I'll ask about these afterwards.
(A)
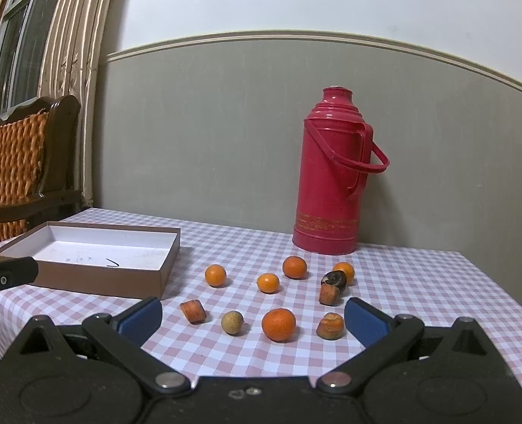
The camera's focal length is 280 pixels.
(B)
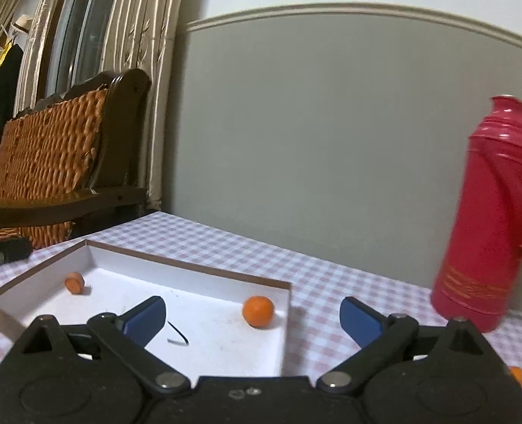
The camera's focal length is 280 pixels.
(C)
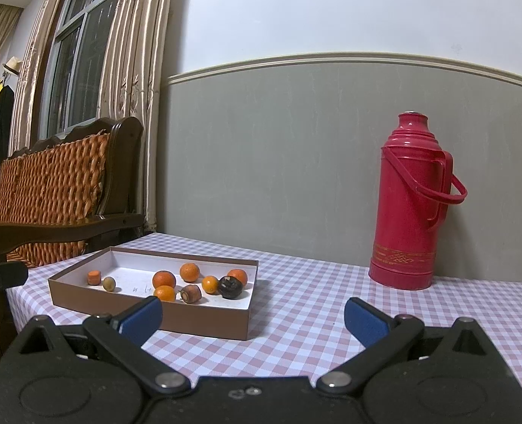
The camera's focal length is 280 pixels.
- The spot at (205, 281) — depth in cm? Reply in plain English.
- It's roughly 47.1 centimetres from the lens.
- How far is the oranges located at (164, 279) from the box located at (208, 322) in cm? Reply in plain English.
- Roughly 15.1 centimetres.
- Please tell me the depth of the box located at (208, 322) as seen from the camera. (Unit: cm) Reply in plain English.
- 33.6 centimetres, roughly.
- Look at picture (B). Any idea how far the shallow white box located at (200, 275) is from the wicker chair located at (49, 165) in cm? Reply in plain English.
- Roughly 75.9 centimetres in a straight line.
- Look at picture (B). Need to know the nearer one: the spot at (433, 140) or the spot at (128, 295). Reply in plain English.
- The spot at (128, 295) is nearer the lens.
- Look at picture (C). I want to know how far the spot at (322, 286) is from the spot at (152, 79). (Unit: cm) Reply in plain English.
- 87.1 centimetres
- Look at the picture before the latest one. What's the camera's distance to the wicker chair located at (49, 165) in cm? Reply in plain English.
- Its depth is about 73.3 centimetres.
